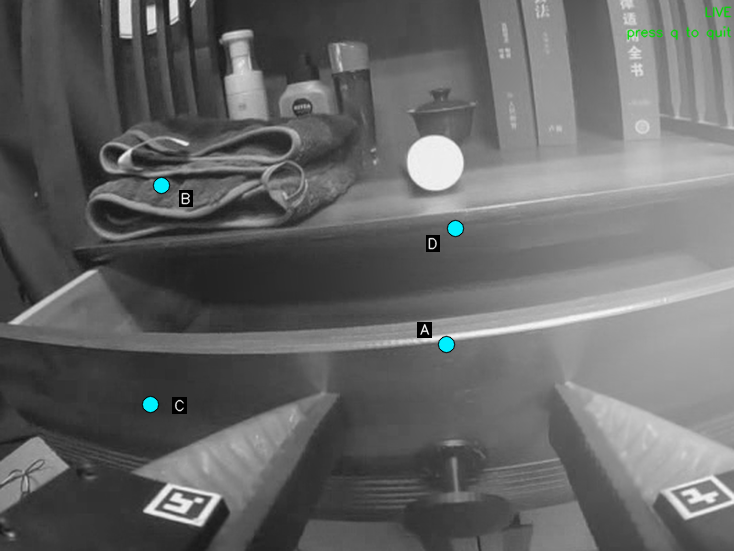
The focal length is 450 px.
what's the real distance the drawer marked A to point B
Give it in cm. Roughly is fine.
23
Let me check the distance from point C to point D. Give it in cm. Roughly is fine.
19
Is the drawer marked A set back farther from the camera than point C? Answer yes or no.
No.
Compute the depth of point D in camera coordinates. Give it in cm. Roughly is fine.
25
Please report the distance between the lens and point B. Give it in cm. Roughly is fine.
28
